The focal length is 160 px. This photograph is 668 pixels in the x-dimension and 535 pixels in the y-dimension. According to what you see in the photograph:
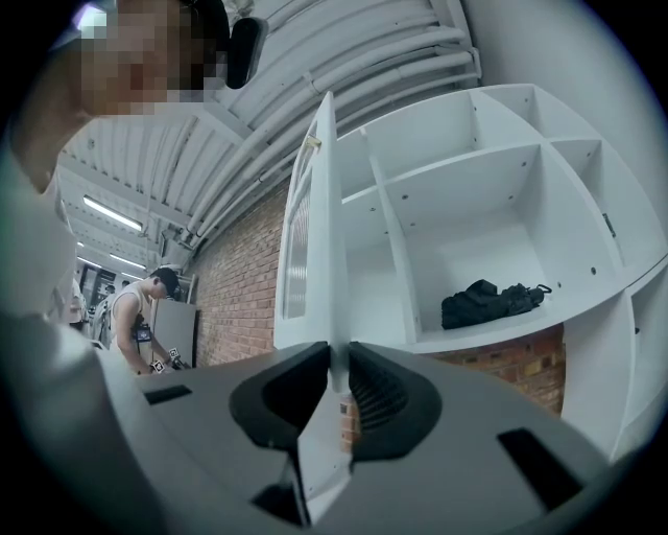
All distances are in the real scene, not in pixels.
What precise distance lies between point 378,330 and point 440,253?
0.298m

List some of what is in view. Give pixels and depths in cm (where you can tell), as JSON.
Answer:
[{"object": "open shelves", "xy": [470, 240], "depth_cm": 38.2}, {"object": "black bag", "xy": [487, 301]}]

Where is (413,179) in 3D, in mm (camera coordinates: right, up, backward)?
(158, 181, -290)

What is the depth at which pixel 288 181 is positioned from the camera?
124.6 cm

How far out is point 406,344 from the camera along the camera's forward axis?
0.670 feet

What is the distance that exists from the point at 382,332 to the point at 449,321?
0.634 feet

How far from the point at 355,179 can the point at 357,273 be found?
406 millimetres

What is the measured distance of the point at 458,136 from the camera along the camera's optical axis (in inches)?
15.75

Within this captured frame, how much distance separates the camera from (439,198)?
0.333 metres

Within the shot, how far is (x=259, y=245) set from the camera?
114.5 centimetres

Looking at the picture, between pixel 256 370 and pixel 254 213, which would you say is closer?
pixel 256 370

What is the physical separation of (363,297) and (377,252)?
0.519 ft

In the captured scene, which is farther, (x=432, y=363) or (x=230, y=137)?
(x=230, y=137)

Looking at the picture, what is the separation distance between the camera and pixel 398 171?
0.581 metres

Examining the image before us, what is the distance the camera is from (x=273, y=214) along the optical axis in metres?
1.171

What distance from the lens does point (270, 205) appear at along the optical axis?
4.134ft

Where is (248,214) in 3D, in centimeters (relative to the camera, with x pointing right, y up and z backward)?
(-93.6, 52.9, -148.6)

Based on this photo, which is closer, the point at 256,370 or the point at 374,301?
the point at 256,370
